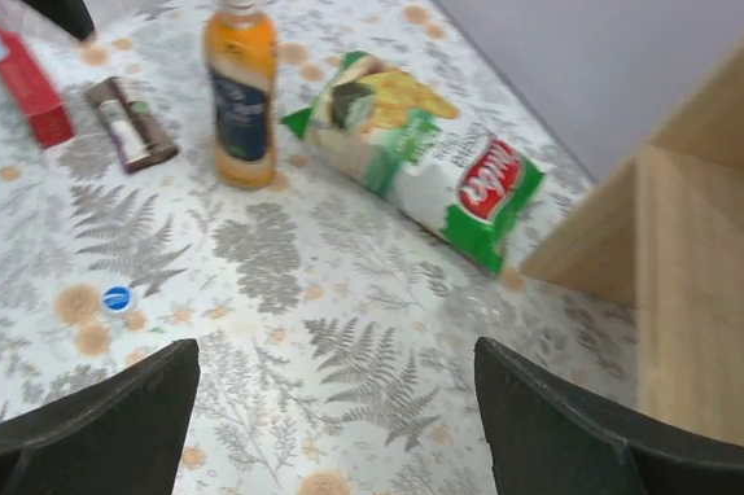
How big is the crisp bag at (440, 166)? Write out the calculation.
Real span: about 23.3 cm
Endpoints: (325, 88), (516, 218)
Span in the image = sqrt((516 - 325)^2 + (218 - 88)^2) = 231 px
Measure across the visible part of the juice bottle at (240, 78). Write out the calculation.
Real span: about 5.5 cm
Endpoints: (210, 79), (275, 77)
Span in the image = sqrt((275 - 210)^2 + (79 - 77)^2) = 65 px
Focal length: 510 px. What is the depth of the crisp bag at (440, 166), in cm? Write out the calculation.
Depth = focal length * real span / span in the image = 510 * 23.3 / 231 = 51.4 cm
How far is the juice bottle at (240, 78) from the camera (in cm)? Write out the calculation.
Depth = focal length * real span / span in the image = 510 * 5.5 / 65 = 43.2 cm
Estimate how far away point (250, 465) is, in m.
0.438
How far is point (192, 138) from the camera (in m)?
0.578
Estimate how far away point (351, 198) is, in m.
0.570
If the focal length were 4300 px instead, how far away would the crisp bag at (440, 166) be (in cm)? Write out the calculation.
Depth = focal length * real span / span in the image = 4300 * 23.3 / 231 = 433.7 cm
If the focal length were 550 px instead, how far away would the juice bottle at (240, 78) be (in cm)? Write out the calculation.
Depth = focal length * real span / span in the image = 550 * 5.5 / 65 = 46.5 cm
